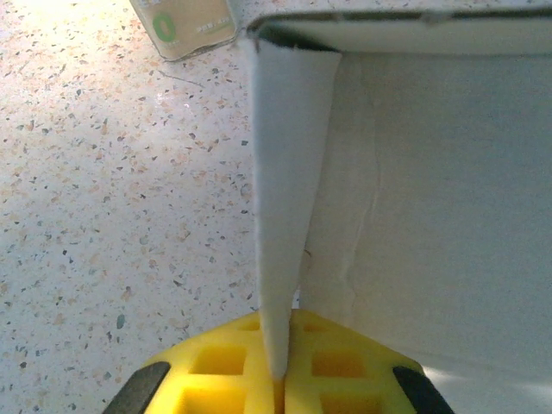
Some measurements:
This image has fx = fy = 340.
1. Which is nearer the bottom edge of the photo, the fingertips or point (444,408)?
point (444,408)
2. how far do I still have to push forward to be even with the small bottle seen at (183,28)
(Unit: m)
around 0.107m
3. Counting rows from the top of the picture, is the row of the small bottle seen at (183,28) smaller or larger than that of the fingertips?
smaller
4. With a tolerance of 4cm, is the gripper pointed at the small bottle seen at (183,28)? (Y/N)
N
